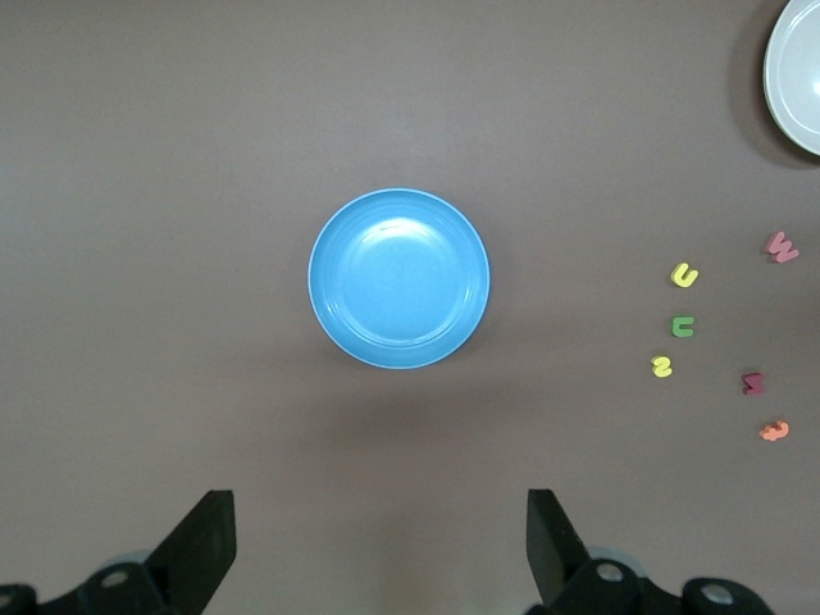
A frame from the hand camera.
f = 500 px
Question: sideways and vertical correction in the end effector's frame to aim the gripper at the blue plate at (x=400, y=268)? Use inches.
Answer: 0.2 to the left / 3.1 up

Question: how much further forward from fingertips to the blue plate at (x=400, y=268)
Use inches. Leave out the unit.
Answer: 15.9

